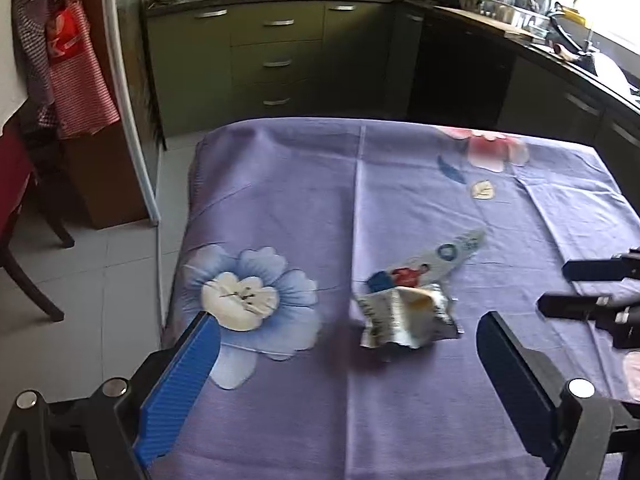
<question>For the long flat blue-and-white wrapper at <430, 258> and the purple flowered tablecloth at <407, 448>, whose distance to the camera is larger?</question>
<answer>The long flat blue-and-white wrapper</answer>
<question>What does the crumpled silver snack wrapper at <407, 318> measure across?</question>
<answer>4.8 centimeters</answer>
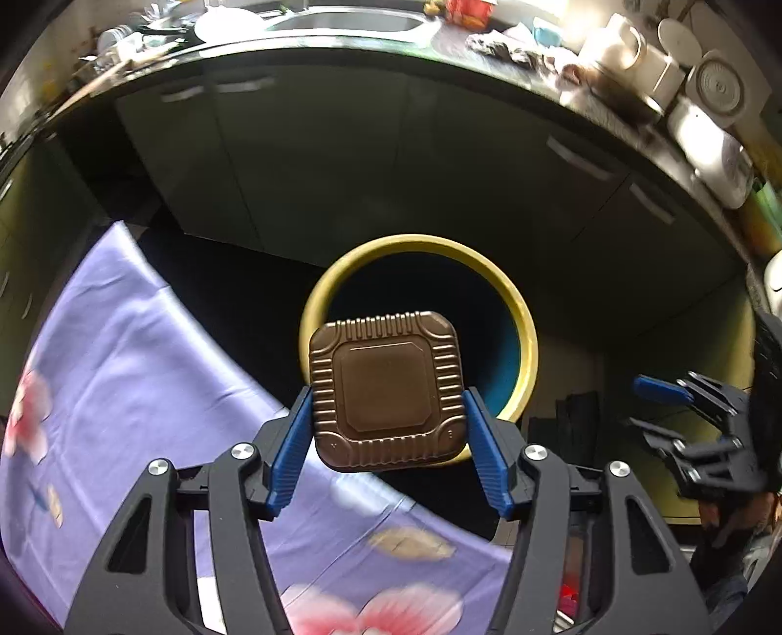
<question>For the brown ribbed square tray and the yellow-rimmed blue bin, whose distance to the camera is larger?</question>
<answer>The yellow-rimmed blue bin</answer>
<question>What does the brown ribbed square tray measure across?</question>
<answer>5.6 centimeters</answer>
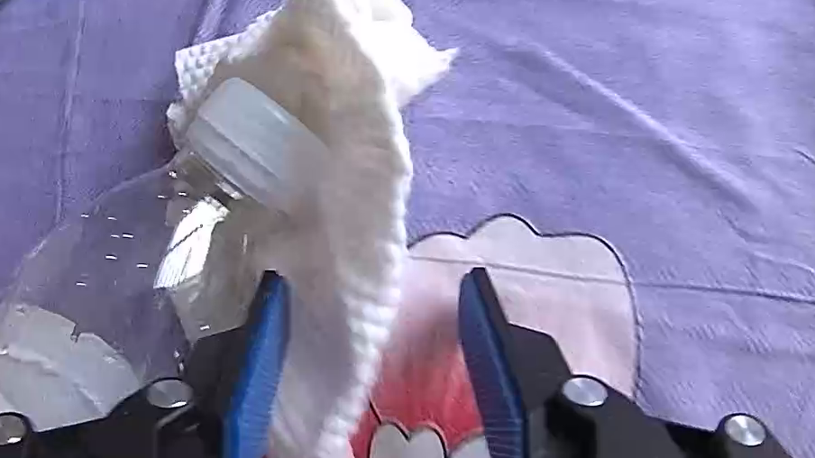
<question>What does the white cap measure across?</question>
<answer>1.9 centimeters</answer>
